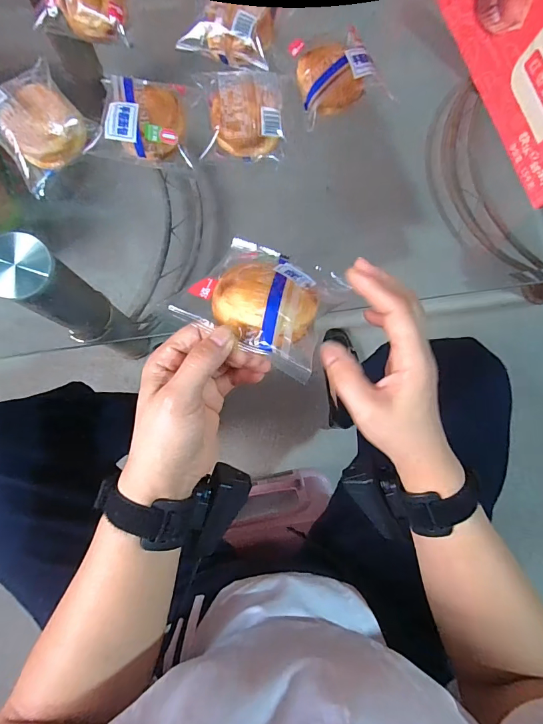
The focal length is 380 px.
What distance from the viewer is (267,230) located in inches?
38.55

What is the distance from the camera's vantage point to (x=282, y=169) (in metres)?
0.93

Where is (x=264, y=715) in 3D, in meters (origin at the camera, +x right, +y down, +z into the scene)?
(-0.004, 0.188, 0.199)

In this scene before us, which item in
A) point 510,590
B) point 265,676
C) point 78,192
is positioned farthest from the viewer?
point 78,192

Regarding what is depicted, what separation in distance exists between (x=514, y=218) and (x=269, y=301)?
1079 millimetres

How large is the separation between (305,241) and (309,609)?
850 mm

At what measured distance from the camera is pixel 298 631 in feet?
0.97

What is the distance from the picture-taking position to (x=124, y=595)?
25.4 centimetres

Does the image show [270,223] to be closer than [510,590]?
No

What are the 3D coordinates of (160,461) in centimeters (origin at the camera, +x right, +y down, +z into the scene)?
(-7.0, 6.3, 24.0)

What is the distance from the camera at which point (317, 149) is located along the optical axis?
0.90 m

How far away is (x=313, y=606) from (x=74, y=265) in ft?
2.85

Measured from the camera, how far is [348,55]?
1.417 feet

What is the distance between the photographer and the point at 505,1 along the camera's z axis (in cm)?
43.2

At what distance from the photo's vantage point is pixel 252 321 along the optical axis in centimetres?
26.0

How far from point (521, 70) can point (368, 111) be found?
48.7 centimetres

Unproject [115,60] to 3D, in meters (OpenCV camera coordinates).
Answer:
(-0.413, -0.798, 1.022)

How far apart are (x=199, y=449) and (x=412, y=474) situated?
157 millimetres

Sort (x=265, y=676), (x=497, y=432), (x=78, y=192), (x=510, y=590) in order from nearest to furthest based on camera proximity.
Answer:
(x=265, y=676)
(x=510, y=590)
(x=497, y=432)
(x=78, y=192)

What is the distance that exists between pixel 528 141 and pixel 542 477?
889mm

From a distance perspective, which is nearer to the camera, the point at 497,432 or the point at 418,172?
the point at 497,432

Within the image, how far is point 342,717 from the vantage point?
19.0cm
